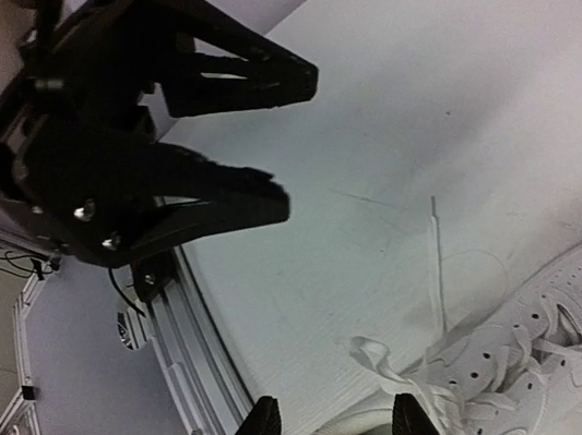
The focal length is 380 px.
1. How far must I push the gripper forward so the fingertips line up with the shoe at column 491, row 385?
1. 10 cm
2. 6 cm
2.
2. How much lateral travel brings the tool tip in line with the shoe at column 491, row 385?
1. 8 cm left
2. 8 cm right
2.
